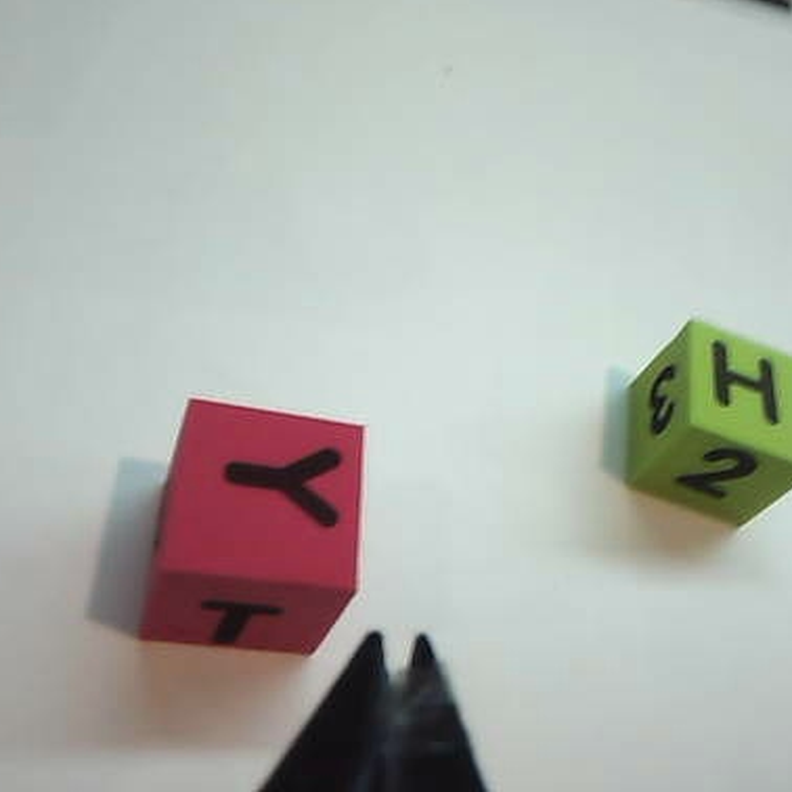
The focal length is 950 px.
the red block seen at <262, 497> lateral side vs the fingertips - left
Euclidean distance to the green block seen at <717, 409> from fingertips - 26.0 centimeters
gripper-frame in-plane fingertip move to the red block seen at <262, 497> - 5.1 centimeters to the left; 9.0 centimeters down
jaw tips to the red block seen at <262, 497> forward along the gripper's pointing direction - 12.9 centimeters
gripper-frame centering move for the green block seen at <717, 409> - 8.9 centimeters to the right; 12.1 centimeters down
